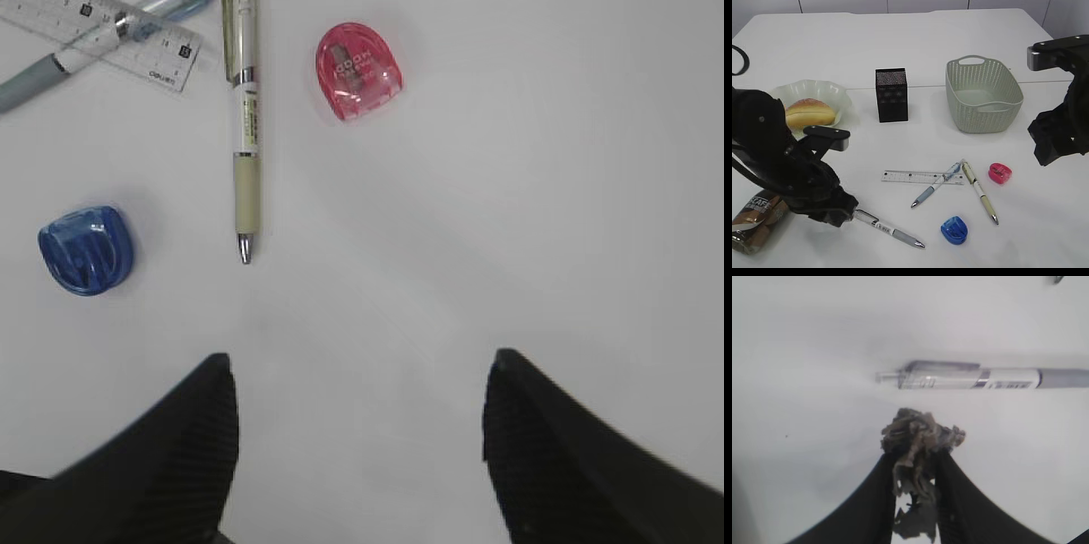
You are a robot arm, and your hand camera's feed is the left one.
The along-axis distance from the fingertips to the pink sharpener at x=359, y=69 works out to 7.0 in.
